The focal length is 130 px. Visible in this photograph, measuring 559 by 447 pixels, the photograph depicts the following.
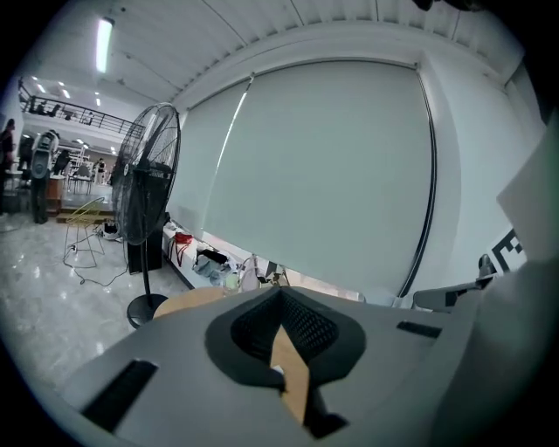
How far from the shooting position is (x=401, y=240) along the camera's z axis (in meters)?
0.61

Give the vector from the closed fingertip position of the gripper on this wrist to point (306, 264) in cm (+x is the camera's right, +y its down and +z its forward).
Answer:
(17.3, 23.4, 74.5)

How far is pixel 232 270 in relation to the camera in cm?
97.4

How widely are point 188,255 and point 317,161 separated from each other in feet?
4.50

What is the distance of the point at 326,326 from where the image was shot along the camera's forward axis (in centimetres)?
6.0

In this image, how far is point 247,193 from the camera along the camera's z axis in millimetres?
1045

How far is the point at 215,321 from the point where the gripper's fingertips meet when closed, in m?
0.07

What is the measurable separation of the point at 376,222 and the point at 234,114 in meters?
1.70

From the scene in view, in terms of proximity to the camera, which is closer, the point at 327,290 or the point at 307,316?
the point at 307,316

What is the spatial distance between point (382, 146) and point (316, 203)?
58.0 cm

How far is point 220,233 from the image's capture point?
116.4 centimetres

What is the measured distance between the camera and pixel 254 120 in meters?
1.04

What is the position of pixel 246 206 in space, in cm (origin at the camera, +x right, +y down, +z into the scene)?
(-26.4, -13.1, 104.6)

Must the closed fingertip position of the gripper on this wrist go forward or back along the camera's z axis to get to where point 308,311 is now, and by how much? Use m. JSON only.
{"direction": "back", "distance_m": 0.036}

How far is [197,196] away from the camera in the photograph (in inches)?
54.68

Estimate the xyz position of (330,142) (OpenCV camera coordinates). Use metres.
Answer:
(0.346, -0.540, 0.777)

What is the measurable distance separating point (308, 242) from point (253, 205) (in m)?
0.50

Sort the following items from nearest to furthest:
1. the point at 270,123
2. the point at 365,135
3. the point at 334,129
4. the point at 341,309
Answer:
the point at 341,309, the point at 365,135, the point at 334,129, the point at 270,123

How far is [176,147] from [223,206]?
781 mm

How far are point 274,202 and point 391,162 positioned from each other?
0.82 m

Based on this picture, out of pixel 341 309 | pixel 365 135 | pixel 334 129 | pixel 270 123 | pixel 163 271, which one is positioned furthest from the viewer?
pixel 163 271

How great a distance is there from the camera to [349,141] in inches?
28.54

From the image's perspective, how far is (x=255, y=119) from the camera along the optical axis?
40.98 inches

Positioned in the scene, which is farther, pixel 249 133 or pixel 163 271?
pixel 163 271

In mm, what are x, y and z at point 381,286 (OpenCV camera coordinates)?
(635, 402, 653)

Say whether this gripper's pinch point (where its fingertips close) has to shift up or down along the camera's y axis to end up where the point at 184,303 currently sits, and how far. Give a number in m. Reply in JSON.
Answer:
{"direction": "down", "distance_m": 0.357}
